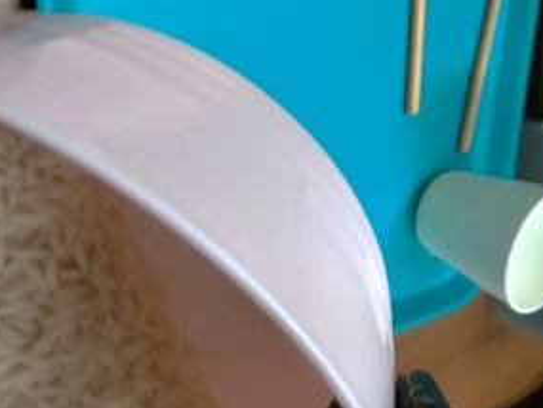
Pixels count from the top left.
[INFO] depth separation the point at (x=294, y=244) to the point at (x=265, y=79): 23.1 centimeters.
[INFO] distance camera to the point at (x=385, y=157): 36.3 centimeters.
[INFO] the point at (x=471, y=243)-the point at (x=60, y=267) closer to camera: The point at (x=60, y=267).
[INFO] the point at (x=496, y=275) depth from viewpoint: 33.3 centimeters.
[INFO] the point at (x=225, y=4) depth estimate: 28.5 centimeters.
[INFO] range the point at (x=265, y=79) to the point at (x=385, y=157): 9.6 centimeters.
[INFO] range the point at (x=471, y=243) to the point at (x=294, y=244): 29.6 centimeters.
